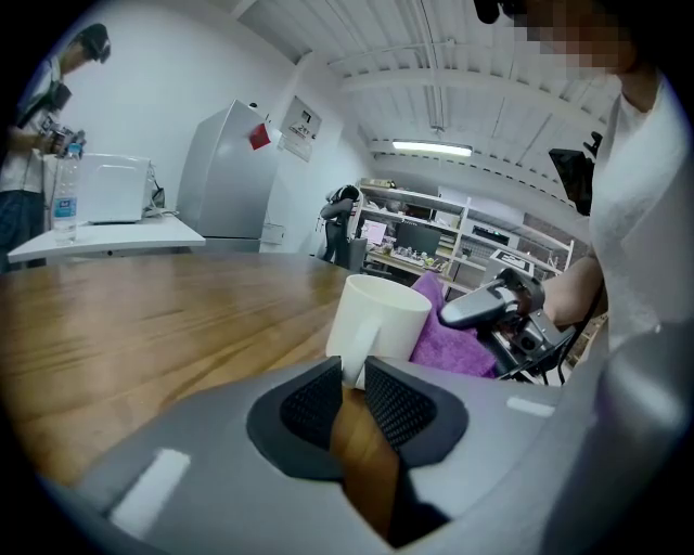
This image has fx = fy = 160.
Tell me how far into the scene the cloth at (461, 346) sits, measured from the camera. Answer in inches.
About 5.4 in
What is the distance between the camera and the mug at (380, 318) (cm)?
About 11.7 cm
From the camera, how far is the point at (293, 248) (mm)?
About 2201 mm
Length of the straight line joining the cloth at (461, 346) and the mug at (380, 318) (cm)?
About 9.9 cm
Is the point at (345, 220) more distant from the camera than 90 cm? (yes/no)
Yes
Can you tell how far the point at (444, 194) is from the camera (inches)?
About 126.2 in
